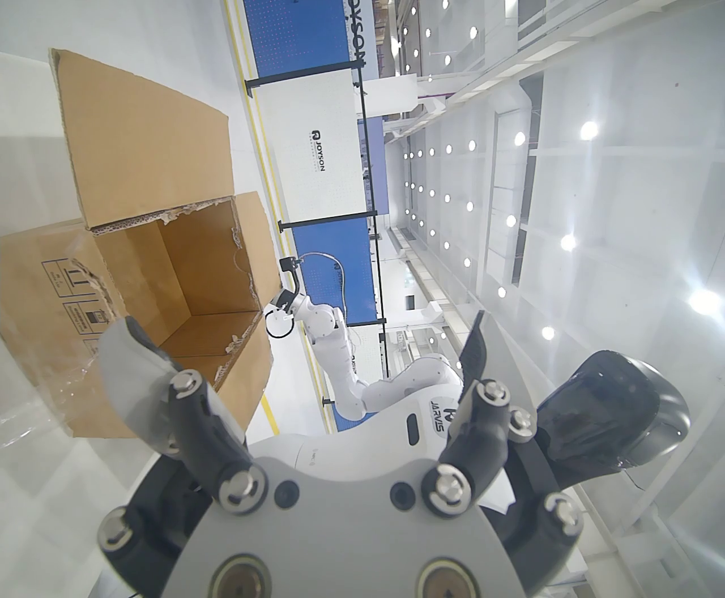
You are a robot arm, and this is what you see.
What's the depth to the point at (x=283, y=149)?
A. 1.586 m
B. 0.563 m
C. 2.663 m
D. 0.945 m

C. 2.663 m

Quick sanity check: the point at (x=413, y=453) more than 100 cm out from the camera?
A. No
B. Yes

A. No

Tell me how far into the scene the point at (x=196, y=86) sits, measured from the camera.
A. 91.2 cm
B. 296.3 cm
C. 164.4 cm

C. 164.4 cm

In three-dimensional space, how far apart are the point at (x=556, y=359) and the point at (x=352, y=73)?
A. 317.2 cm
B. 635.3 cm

B. 635.3 cm

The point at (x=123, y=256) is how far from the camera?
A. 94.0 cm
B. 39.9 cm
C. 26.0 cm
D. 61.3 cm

B. 39.9 cm

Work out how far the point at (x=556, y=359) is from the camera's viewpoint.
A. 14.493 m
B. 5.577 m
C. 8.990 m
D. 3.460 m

B. 5.577 m

